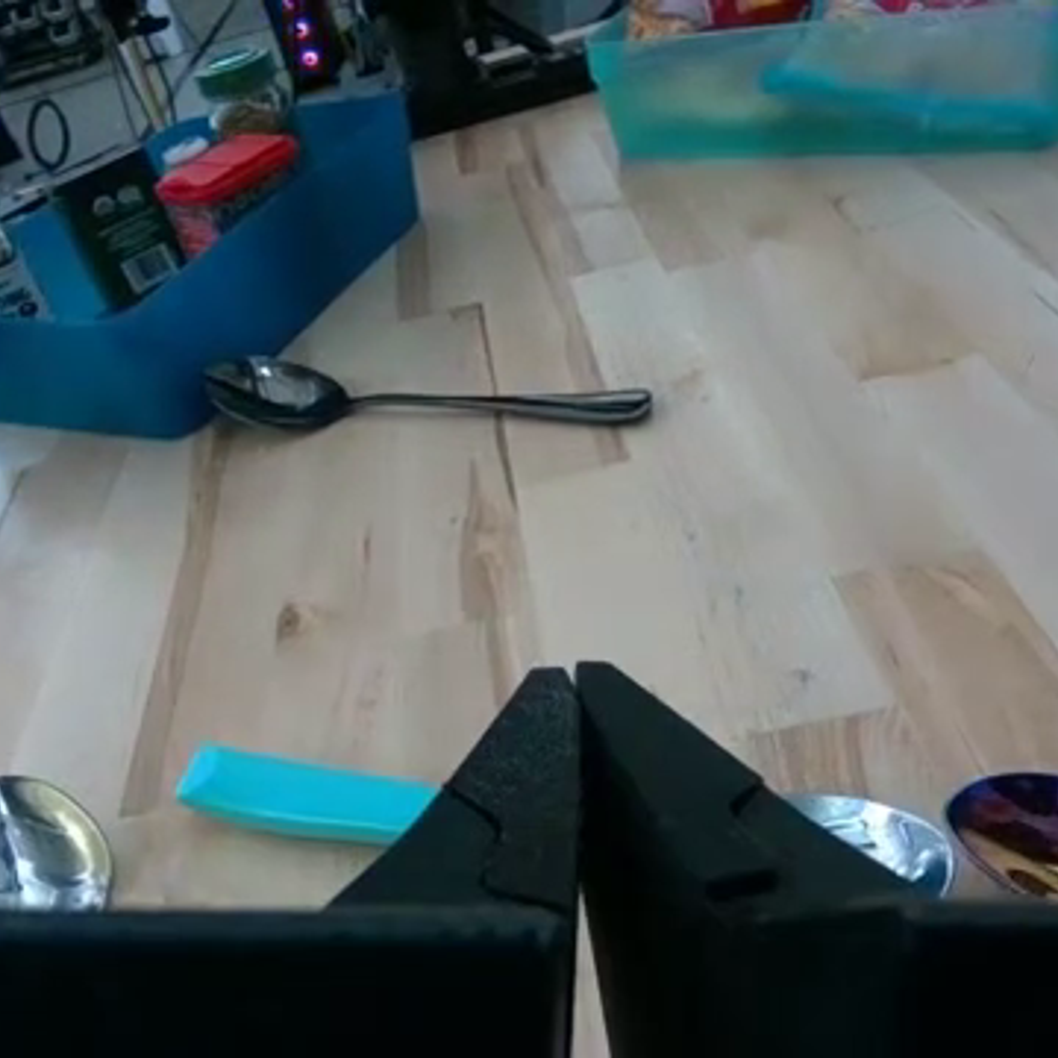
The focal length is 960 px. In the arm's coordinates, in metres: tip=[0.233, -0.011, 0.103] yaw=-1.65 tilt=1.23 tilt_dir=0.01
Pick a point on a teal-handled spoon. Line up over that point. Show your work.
Teal-handled spoon: pixel (301, 792)
Spot straight below the gripper: below the picture
Error right in the picture ≈ -0.086 m
Error up in the picture ≈ 0.077 m
Picture right, in the arm's axes = (cos(yaw), sin(yaw)) = (cos(-1.65), sin(-1.65)) = (-0.079, -0.997)
Picture up, in the arm's axes = (-sin(yaw), cos(yaw)) = (0.997, -0.079)
Move = error right × picture right + error up × picture up = -0.086 × (-0.079, -0.997) + 0.077 × (0.997, -0.079) = (0.084, 0.080) m
Goal = tip + move = (0.233, -0.011) + (0.084, 0.080) = (0.317, 0.069) m
Distance to move = √(0.084² + 0.080²) = 0.116 m
Lined up before moving (within 0.02 m)? 0.116 ≥ 0.02, so no
